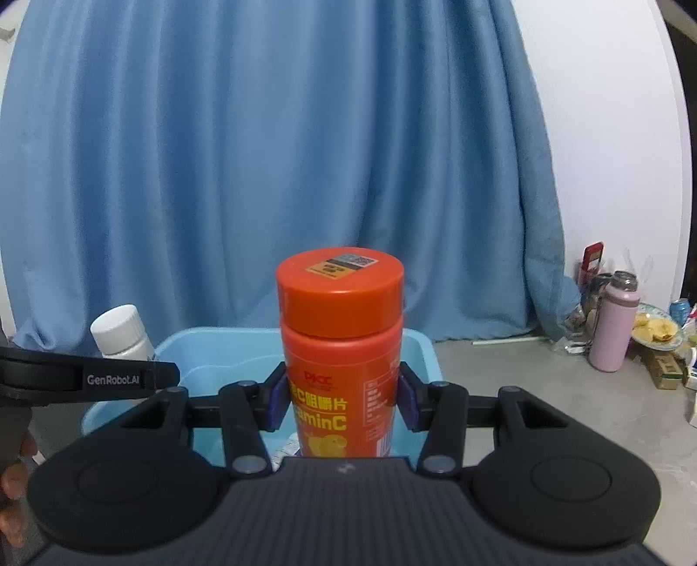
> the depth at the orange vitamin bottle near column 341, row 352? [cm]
Approximately 9.4 cm.
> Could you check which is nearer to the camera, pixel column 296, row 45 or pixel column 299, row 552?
Pixel column 299, row 552.
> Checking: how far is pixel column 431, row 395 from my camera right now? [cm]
Approximately 9.7 cm.
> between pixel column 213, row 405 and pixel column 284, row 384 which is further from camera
Pixel column 284, row 384.
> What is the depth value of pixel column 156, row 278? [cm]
Approximately 66.7 cm.
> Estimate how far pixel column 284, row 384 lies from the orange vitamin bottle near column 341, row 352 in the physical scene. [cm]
Approximately 3.1 cm.
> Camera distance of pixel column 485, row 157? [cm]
Approximately 55.4 cm.
